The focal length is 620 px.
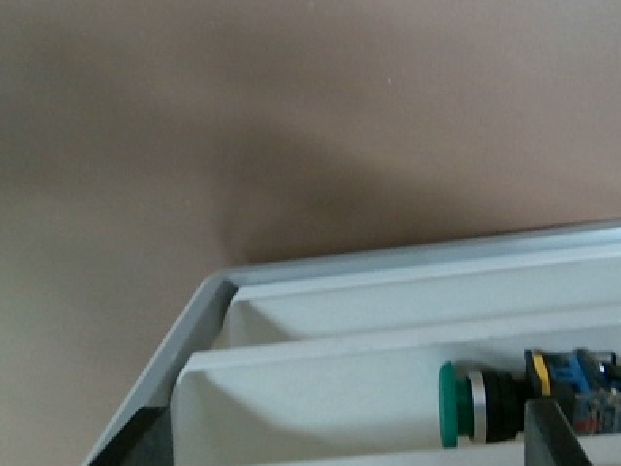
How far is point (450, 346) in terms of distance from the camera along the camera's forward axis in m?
0.259

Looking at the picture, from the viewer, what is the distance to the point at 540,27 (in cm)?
27.7

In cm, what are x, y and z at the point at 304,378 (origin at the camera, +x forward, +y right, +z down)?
(27.7, -0.2, 6.3)

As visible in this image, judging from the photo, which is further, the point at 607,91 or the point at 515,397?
the point at 607,91

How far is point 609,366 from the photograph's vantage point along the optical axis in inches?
9.48

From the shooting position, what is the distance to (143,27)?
31.8 cm

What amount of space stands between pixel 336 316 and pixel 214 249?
8.8cm

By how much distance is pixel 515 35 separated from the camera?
0.282 metres

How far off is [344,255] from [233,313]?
6.6 centimetres

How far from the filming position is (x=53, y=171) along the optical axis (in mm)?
369

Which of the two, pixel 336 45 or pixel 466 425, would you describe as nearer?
pixel 466 425

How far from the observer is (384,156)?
0.324 meters

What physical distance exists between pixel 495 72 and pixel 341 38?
78 millimetres

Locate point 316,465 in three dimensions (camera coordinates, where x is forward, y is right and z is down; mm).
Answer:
(221, 3, 80)

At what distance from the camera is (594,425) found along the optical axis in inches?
9.04

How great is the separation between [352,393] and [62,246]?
214 mm

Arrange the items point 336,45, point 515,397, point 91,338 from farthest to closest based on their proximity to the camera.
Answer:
point 91,338 > point 336,45 > point 515,397
